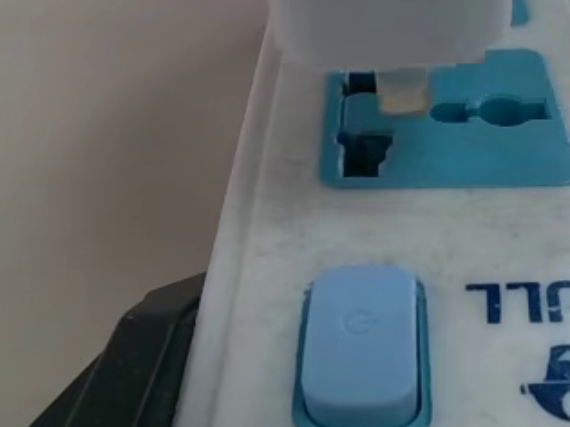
Q: How much distance separates the camera from the blue switch located at (x=364, y=351)?
A: Approximately 0.065 m.
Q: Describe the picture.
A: A worn white surface holds a light blue button with a power symbol, a blue-green piece with dark cutouts and some dark blue printing, with a pale object above and a black part at the lower left.
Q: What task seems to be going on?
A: A pale object seems to be being lined up with a blue-green piece that has cutouts in it.
Q: checking depth order, the surface at (x=261, y=190) or the surface at (x=107, y=152) nearer the camera?
A: The nearer one is the surface at (x=261, y=190).
Q: So how much further back is the spot located at (x=451, y=129) than the surface at (x=408, y=348), then?
A: 0.028 m, approximately.
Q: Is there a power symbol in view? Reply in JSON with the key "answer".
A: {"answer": "yes"}
